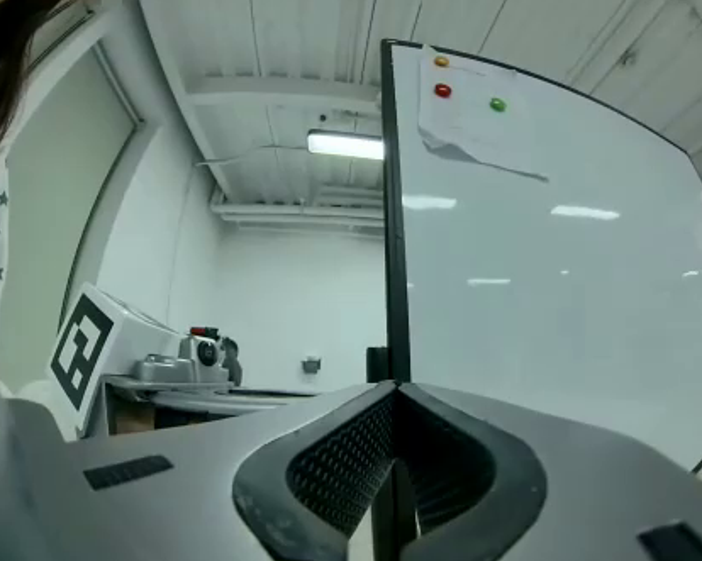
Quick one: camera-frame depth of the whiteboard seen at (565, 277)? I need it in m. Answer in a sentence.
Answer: The whiteboard seen at (565, 277) is at a depth of 0.245 m.
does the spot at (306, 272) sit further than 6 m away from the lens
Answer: No.
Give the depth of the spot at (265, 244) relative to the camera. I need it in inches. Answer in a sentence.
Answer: The distance from the camera to the spot at (265, 244) is 118.1 in.
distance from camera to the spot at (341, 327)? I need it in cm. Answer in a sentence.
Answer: The z-distance from the camera to the spot at (341, 327) is 285.5 cm.
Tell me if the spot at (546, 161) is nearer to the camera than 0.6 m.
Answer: Yes.
